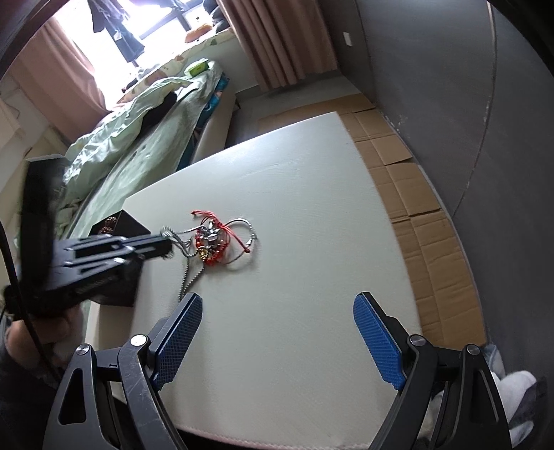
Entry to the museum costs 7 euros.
Query: How far away from the viewer does the bed @ (131, 134) sit? Reply in plain English.
Result: Maybe 62.1 centimeters.
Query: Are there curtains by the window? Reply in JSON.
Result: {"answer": "yes"}
Query: How far from the flattened cardboard @ (409, 177) is the bed @ (131, 134)? Reply in plain English.
Result: ~101.2 centimeters
Query: Please estimate how far the surface at (99, 229) lies from the surface at (314, 237). Reply in plain English.
Result: roughly 32.7 centimeters
Query: How far from the camera would you say the flattened cardboard @ (409, 177) is? Reply in plain English.
Result: 67.3 centimeters.
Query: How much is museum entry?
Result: 7 euros
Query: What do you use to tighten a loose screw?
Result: A screwdriver
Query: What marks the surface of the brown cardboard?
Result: It has fold lines and creases across it.
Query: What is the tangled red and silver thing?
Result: It looks like a small tangle of jewelry or cords, with silver chain and red strands.
